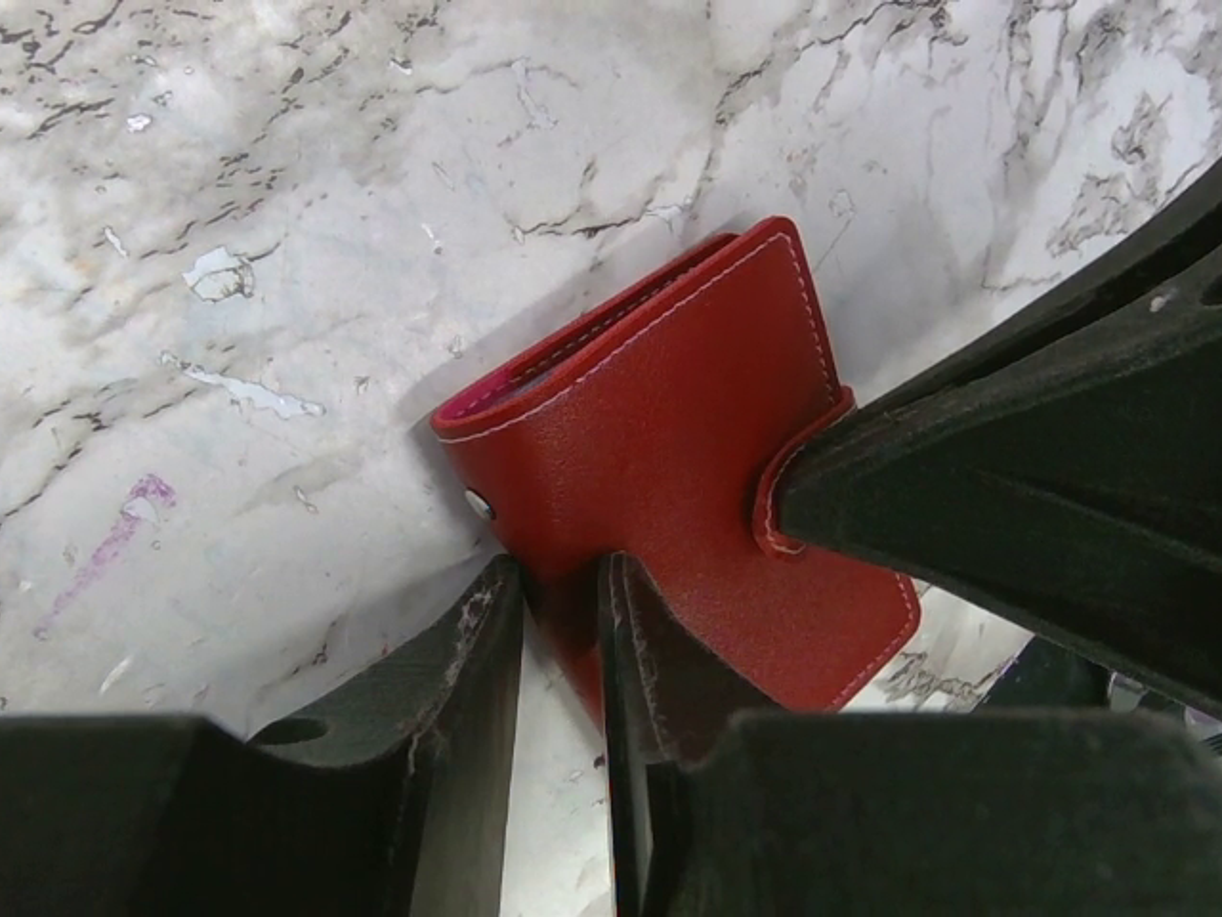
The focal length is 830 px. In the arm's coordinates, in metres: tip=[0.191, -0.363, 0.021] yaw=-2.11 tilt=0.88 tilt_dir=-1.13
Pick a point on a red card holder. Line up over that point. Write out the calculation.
Red card holder: pixel (623, 440)
Spot straight below the gripper: (565, 573)
Offset right in the picture ≈ 0.006 m
Offset up in the picture ≈ 0.025 m
Picture right, in the arm's axes = (cos(yaw), sin(yaw)) = (cos(-2.11), sin(-2.11)) = (-0.513, -0.858)
Picture up, in the arm's axes = (-sin(yaw), cos(yaw)) = (0.858, -0.513)
Move = offset right * picture right + offset up * picture up = 0.006 * (-0.513, -0.858) + 0.025 * (0.858, -0.513) = (0.018, -0.018) m
Goal = tip + move = (0.191, -0.363) + (0.018, -0.018) = (0.209, -0.381) m
Distance to move = sqrt(0.018^2 + (-0.018)^2) = 0.025 m
Lined up before the move (within 0.02 m)? 0.025 >= 0.02, so no
